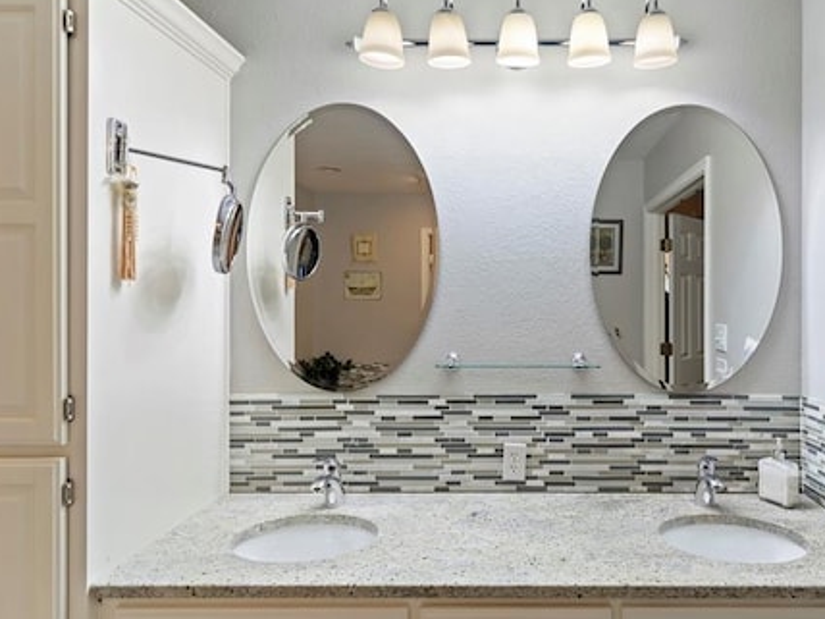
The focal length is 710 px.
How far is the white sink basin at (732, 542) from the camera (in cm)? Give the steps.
Edges: (659, 529), (807, 551)
True span ≈ 39.5 cm
Span in pixels = √((807 - 659)² + (551 - 529)²) = 150 px
Depth = focal length · true span / span in pixels = 710 · 39.5 / 150 = 187.0 cm
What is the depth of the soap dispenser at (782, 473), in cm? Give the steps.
Edges: (779, 437), (779, 506)
True span ≈ 19.2 cm
Span in pixels = 506 - 437 = 69 px
Depth = focal length · true span / span in pixels = 710 · 19.2 / 69 = 197.6 cm
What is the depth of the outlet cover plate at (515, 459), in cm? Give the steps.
Edges: (515, 441), (514, 482)
True span ≈ 11.8 cm
Span in pixels = √((515 - 514)² + (482 - 441)²) = 41 px
Depth = focal length · true span / span in pixels = 710 · 11.8 / 41 = 204.3 cm
